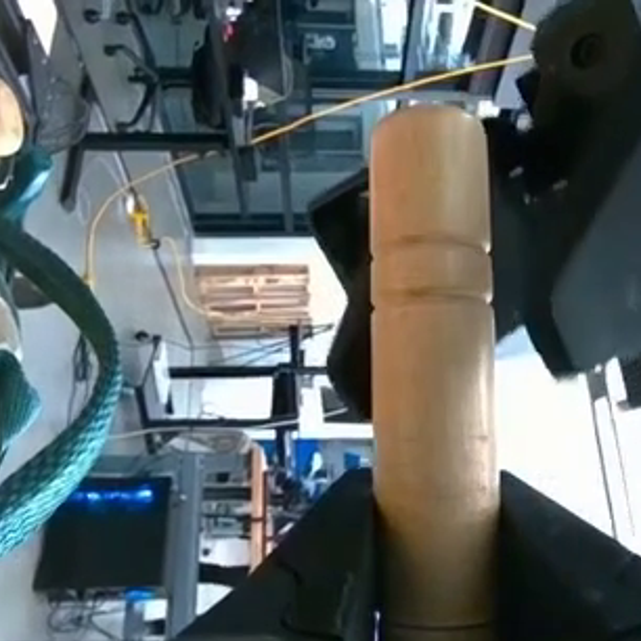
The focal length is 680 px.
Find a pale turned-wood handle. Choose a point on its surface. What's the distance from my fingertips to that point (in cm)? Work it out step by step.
Where the fingertips would meet: at (439, 492), depth ≈ 10.9 cm
Pale turned-wood handle: at (436, 472), depth ≈ 8.5 cm
Forward = object depth − fingertip depth = 8.5 − 10.9 = -2.4 cm
Right of the fingertips ≈ -0.3 cm
Down from the fingertips ≈ -0.7 cm
Straight-line distance = √(forward² + right² + down²) = √((-2.4)² + (-0.3)² + (-0.7)²) = 2.5 cm
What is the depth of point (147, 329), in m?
4.179
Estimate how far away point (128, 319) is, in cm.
380.0
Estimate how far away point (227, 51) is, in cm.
253.5
